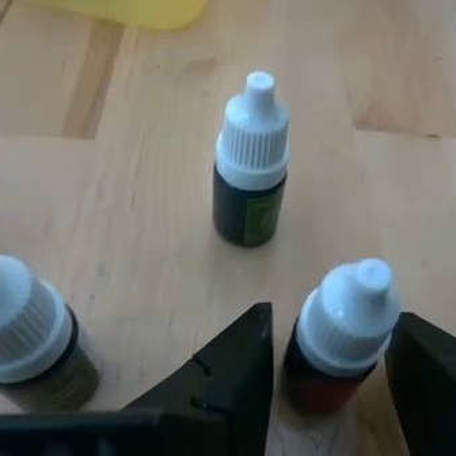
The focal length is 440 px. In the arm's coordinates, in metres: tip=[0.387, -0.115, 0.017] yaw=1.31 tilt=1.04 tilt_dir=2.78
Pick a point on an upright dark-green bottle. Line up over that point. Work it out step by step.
Upright dark-green bottle: pixel (250, 162)
Spot straight below the gripper: (328, 337)
Offset right in the image ~ -0.025 m
Offset up in the image ~ 0.023 m
Image right, in the arm's axes = (cos(yaw), sin(yaw)) = (cos(1.31), sin(1.31)) = (0.258, 0.966)
Image up, in the arm's axes = (-sin(yaw), cos(yaw)) = (-0.966, 0.258)
Move = offset right * image right + offset up * image up = -0.025 * (0.258, 0.966) + 0.023 * (-0.966, 0.258) = (-0.029, -0.018) m
Target = tip + move = (0.387, -0.115) + (-0.029, -0.018) = (0.358, -0.133) m
Distance to move = sqrt((-0.029)**2 + (-0.018)**2) = 0.034 m
Already lined up (within 0.02 m)? 0.034 >= 0.02, so no
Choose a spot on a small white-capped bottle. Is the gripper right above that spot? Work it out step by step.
Small white-capped bottle: pixel (339, 338)
Spot straight below the gripper: (328, 337)
Offset right in the image ~ -0.007 m, ignoring height (the point only appears right of the landing spot because of the viewpoint)
Offset up in the image ~ -0.020 m
Image right, in the arm's axes = (cos(yaw), sin(yaw)) = (cos(1.31), sin(1.31)) = (0.258, 0.966)
Image up, in the arm's axes = (-sin(yaw), cos(yaw)) = (-0.966, 0.258)
Move = offset right * image right + offset up * image up = -0.007 * (0.258, 0.966) + (-0.020) * (-0.966, 0.258) = (0.018, -0.012) m
Target = tip + move = (0.387, -0.115) + (0.018, -0.012) = (0.405, -0.127) m
Distance to move = sqrt(0.018**2 + (-0.012)**2) = 0.022 m
Lined up (within 0.02 m)? 0.022 >= 0.02, so no
